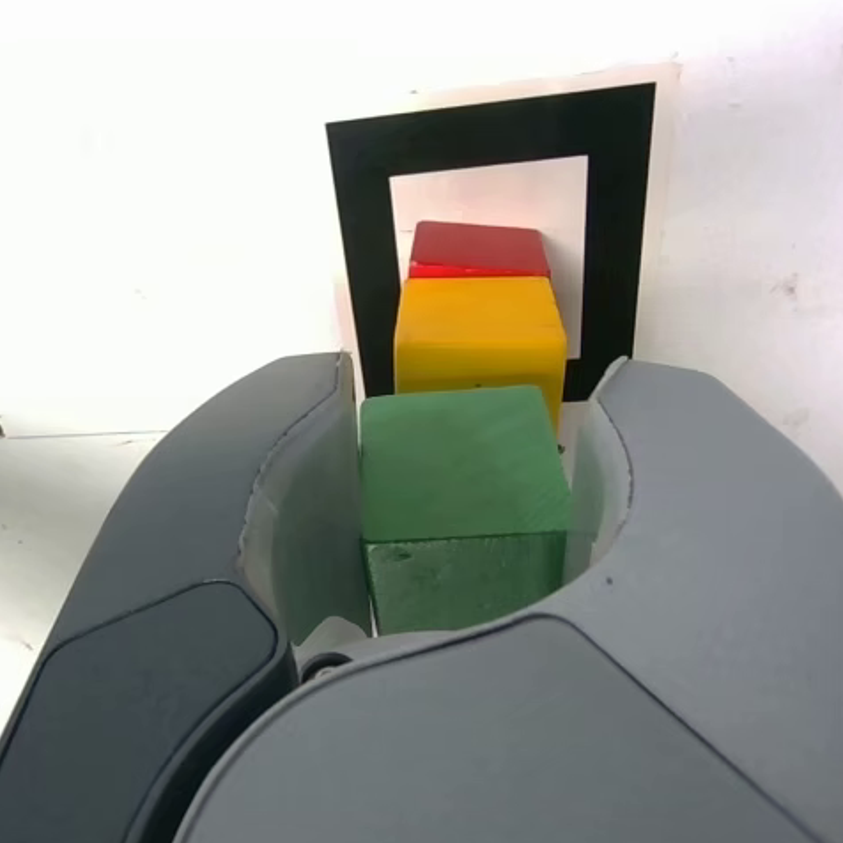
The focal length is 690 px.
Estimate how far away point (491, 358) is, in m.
0.172
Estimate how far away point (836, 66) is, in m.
0.191
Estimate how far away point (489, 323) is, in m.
0.177
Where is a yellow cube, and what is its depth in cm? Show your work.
Pixel: (470, 332)
Edge pixels: (394, 337), (565, 356)
Apparent size = √((565 − 394)² + (356 − 337)²) = 172 px
True size ≈ 4.2 cm
Depth = focal length × true size ÷ apparent size = 690 × 4.2 ÷ 172 = 16.8 cm
